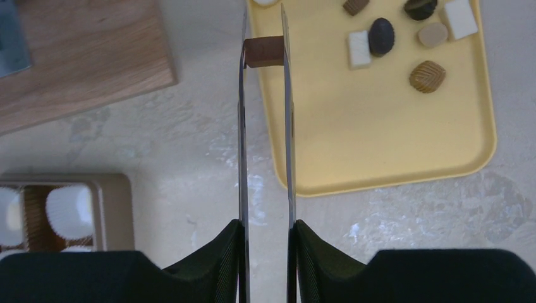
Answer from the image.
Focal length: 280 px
Operator: Coming at the paper cup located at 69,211 from the side nearest the gripper: is that from the left or right in the image?
Robot: right
Operator: Does dragging the yellow tray located at 385,135 rightward take it away from the middle of the image?
Robot: yes
Operator: With pixel x increasing to the right, is the image centre's x minus the paper cup's x-coordinate negative or positive?
Robot: positive
Operator: Which way should the yellow tray located at 385,135 slide to get farther from the centre of the photo, left or right?
Robot: right
